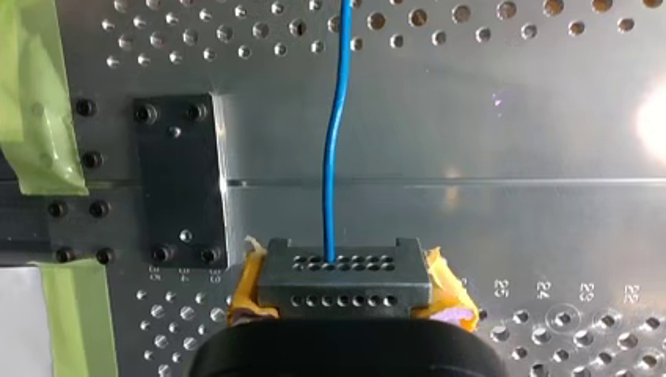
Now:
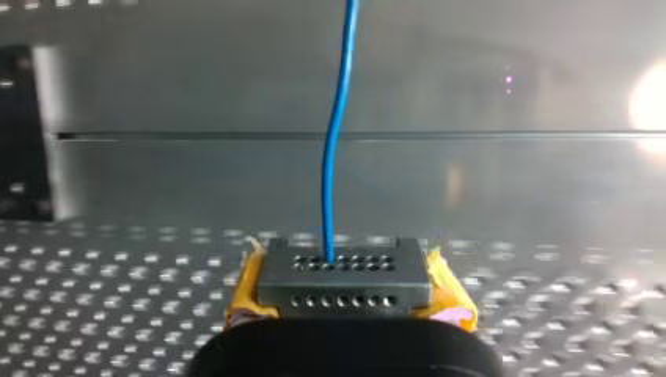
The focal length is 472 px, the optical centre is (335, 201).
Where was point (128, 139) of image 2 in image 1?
[307, 184]
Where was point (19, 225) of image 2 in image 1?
[180, 272]
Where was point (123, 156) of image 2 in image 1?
[301, 201]
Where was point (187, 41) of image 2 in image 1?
[380, 87]
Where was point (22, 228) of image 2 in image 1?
[183, 276]
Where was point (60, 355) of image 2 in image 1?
out of view
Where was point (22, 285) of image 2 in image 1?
[178, 333]
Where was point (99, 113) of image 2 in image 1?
[278, 160]
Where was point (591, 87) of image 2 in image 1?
out of view
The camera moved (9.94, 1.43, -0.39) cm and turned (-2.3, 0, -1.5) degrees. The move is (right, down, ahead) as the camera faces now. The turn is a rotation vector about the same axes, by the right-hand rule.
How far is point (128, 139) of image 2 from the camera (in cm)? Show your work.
Same point in image 1: (307, 184)
Lens distortion: small
Without the rotation = (307, 184) rotated by (2.3, 0, 1.5) degrees = (308, 164)
Parallax in x = 308 − 128 = 180 px
Pixels from centre = 308 − 335 = -27 px
Depth = (focal length × move right − pixels from centre × move ahead) / parallax = (472 × 9.94 − (-27) × (-0.39)) / 180 = (4691.68 − 10.53) / 180 = 4681.15 / 180 = 26.0 cm
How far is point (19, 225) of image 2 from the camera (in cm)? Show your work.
Same point in image 1: (180, 272)
Lens distortion: small
Without the rotation = (180, 272) rotated by (2.3, 0, 1.5) degrees = (179, 249)
Parallax in x = 179 − 19 = 160 px
Pixels from centre = 179 − 335 = -156 px
Depth = (focal length × move right − pixels from centre × move ahead) / parallax = (472 × 9.94 − (-156) × (-0.39)) / 160 = (4691.68 − 60.84) / 160 = 4630.84 / 160 = 28.9 cm
